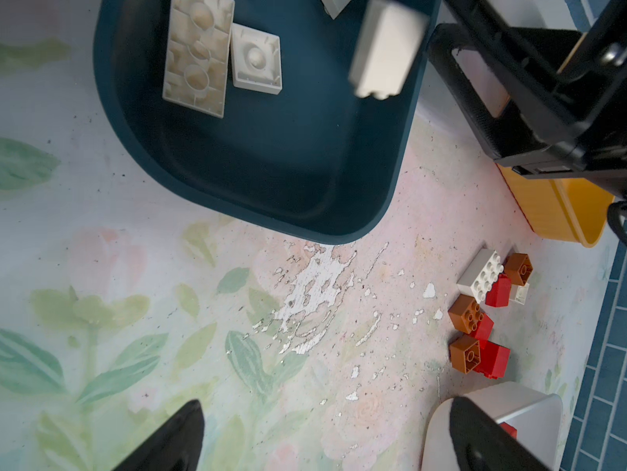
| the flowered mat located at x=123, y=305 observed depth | 17 cm. |
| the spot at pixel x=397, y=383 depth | 29 cm. |
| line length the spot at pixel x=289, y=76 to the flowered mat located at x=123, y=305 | 19 cm. |
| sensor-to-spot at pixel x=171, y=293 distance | 18 cm. |
